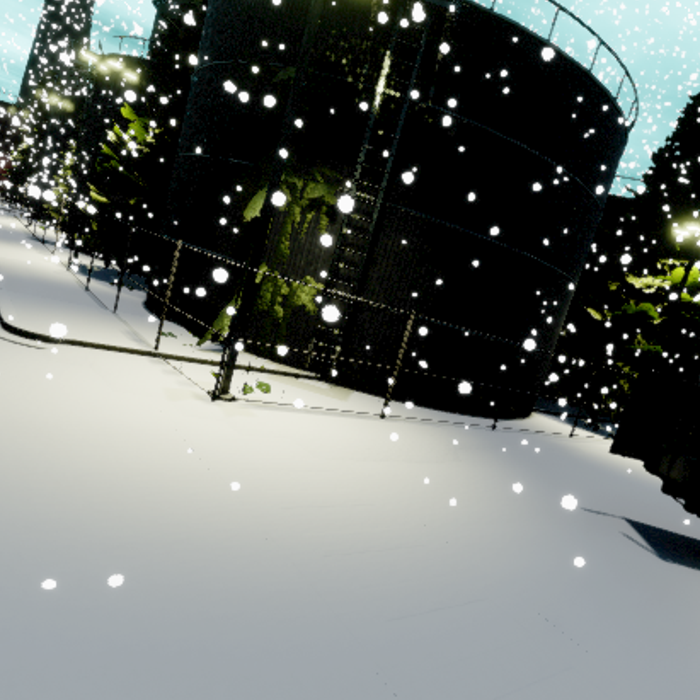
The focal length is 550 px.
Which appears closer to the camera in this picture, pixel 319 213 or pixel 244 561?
pixel 244 561

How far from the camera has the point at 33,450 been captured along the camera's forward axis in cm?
824

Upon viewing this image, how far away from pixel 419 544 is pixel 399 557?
0.71 m

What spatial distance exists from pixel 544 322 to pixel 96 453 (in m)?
16.9

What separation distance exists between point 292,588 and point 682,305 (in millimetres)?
25228

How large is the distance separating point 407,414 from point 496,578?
9241 millimetres

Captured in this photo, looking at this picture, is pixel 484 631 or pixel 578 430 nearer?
pixel 484 631

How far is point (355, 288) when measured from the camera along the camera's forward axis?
57.8 feet

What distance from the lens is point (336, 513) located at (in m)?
8.64

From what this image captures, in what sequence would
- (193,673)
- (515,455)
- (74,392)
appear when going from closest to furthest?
(193,673)
(74,392)
(515,455)

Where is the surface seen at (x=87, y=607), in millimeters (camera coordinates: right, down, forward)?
(-2438, 2444, 5236)

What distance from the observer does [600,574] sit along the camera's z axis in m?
8.77

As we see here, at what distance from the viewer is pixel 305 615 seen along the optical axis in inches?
229

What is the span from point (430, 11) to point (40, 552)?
16.0 m

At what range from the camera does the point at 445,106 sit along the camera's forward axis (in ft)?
56.3

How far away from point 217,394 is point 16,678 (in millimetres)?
8927

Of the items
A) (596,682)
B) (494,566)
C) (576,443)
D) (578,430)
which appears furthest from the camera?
(578,430)

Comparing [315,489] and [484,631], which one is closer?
[484,631]

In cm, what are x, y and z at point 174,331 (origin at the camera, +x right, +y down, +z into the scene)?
(-573, -50, 1909)

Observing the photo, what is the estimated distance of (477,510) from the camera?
10.4 metres

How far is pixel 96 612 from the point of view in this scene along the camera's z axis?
519 cm

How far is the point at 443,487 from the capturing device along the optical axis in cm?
1123

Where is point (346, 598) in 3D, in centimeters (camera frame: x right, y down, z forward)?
(-3, 299, 632)
